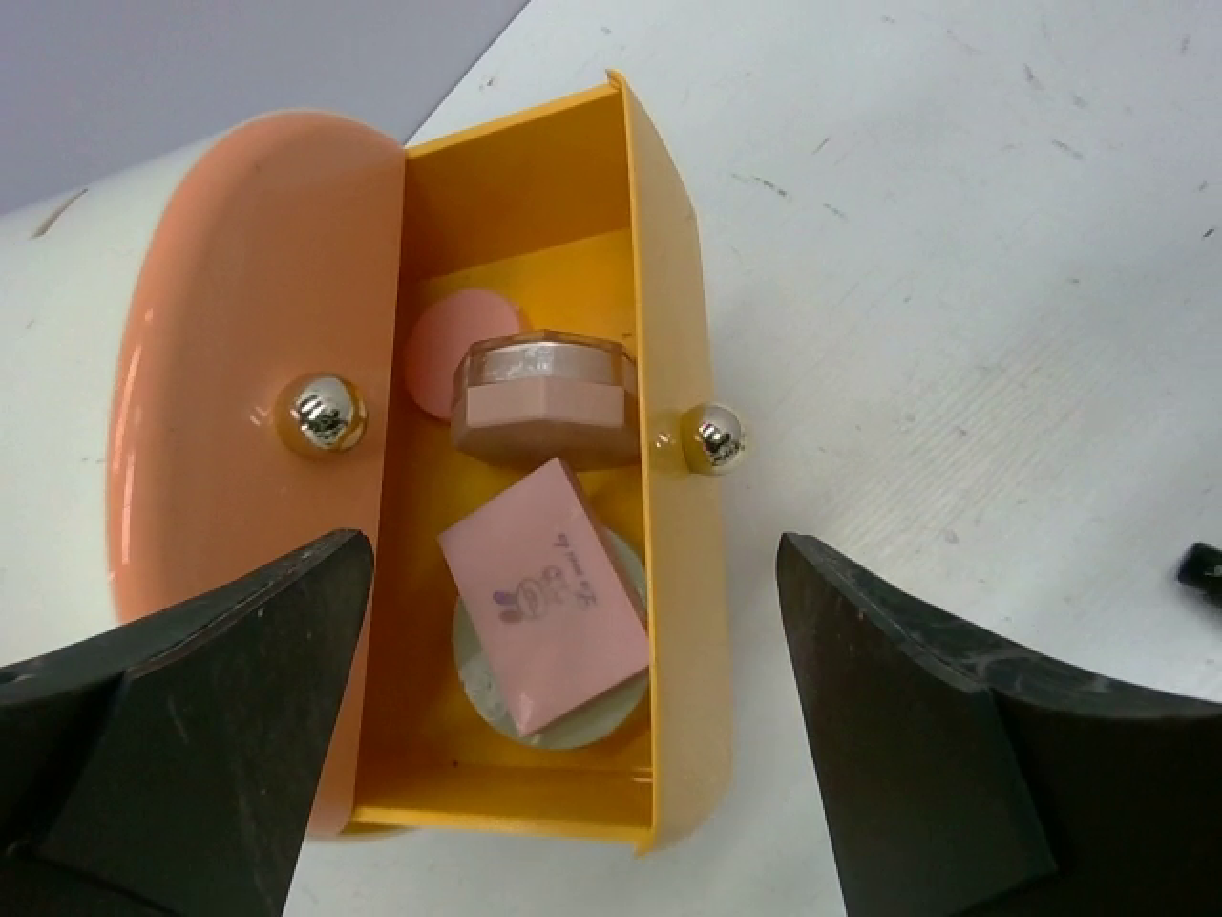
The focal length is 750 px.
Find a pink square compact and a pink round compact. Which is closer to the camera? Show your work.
Pink square compact: pixel (550, 597), depth ~ 23.5 cm
Pink round compact: pixel (440, 344), depth ~ 30.2 cm
Compare the depths: 23.5 < 30.2
Closer to the camera: pink square compact
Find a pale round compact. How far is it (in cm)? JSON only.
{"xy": [489, 684], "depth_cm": 24.7}
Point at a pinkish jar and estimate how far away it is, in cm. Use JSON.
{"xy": [545, 392], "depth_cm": 22.6}
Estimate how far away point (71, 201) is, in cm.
20.6
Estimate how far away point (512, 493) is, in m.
0.25
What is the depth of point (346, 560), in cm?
13.9
